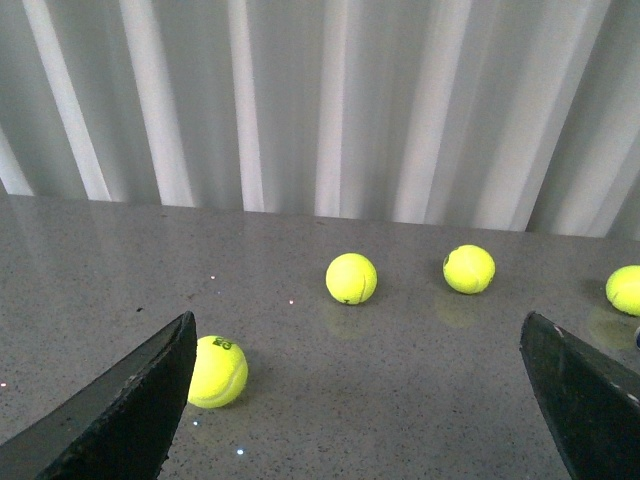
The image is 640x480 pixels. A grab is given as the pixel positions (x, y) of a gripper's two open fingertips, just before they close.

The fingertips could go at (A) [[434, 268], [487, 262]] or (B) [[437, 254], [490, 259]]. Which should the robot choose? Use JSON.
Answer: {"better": "A", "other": "slips"}

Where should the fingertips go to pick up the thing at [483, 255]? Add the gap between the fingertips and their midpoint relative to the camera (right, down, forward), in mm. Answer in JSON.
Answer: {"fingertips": [[438, 269], [499, 274]], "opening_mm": 86, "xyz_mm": [210, 36, 559]}

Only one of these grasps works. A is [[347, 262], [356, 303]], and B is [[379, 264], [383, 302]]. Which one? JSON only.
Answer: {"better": "A", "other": "slips"}

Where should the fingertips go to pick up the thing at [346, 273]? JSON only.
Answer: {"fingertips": [[323, 285], [379, 277]]}

